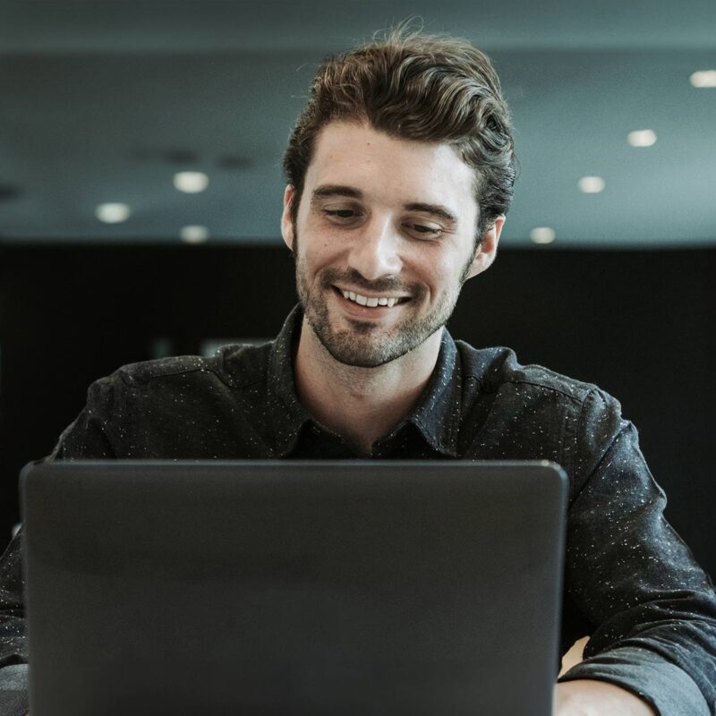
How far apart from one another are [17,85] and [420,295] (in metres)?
2.67

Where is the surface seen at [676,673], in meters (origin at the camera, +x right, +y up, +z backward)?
(0.34, -0.33, -1.01)

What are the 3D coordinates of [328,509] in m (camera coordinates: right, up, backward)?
(-0.02, -0.11, -0.67)

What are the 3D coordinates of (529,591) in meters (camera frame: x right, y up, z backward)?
(0.12, -0.17, -0.68)

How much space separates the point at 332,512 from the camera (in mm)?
674

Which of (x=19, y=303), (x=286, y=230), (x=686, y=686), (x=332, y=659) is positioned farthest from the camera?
(x=19, y=303)

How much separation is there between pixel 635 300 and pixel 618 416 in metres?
2.18

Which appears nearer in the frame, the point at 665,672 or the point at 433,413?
the point at 665,672

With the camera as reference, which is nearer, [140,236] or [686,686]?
[686,686]

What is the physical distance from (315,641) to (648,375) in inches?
120

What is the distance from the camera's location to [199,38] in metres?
3.45

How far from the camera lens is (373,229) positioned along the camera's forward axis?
4.31ft

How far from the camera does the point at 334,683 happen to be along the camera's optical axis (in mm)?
673

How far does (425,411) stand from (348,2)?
2.44 metres

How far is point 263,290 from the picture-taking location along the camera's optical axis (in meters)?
3.52

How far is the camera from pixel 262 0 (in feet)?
11.1

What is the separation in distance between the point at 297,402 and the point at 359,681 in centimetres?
76

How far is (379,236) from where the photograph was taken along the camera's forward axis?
4.32ft

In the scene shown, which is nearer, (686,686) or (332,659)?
(332,659)

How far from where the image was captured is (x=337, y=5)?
11.3 ft

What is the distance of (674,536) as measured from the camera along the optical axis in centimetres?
128

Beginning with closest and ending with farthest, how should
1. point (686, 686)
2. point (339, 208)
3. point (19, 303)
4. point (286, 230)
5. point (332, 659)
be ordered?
point (332, 659)
point (686, 686)
point (339, 208)
point (286, 230)
point (19, 303)

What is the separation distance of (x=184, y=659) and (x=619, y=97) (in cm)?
315
